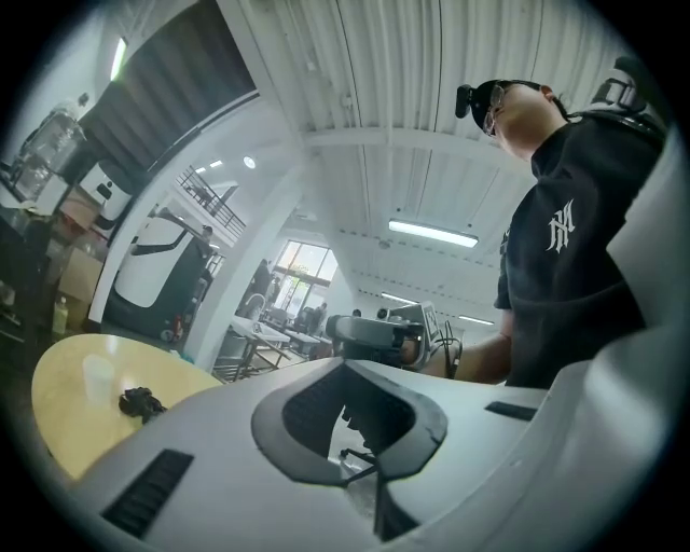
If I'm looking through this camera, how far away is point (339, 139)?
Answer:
Looks like 1.36 m.
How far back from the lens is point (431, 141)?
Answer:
Around 1.11 m.
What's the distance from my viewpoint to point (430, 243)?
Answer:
About 2.24 m.
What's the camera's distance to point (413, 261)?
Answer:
Depth: 2.81 m.
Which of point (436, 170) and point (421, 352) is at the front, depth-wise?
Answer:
It's point (421, 352).
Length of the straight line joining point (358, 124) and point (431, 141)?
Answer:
About 0.73 m apart.
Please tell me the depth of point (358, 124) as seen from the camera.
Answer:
The camera is 1.28 m from point (358, 124).
